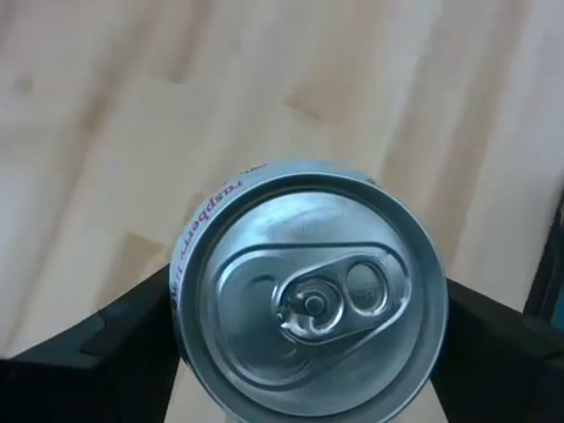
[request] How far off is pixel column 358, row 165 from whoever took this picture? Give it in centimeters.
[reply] It's about 30.9 cm away.
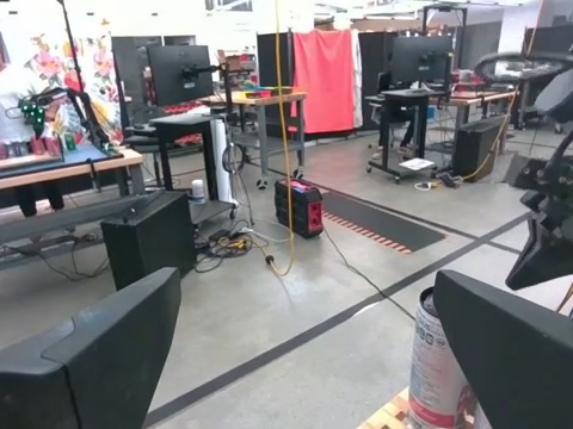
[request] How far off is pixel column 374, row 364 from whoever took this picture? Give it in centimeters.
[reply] It's about 183.0 cm away.
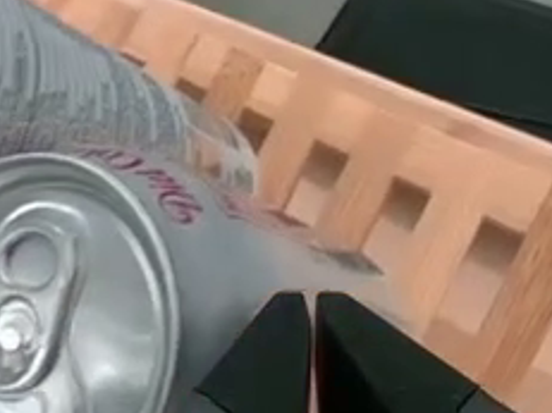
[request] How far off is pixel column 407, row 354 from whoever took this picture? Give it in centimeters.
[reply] It's about 8.4 cm away.
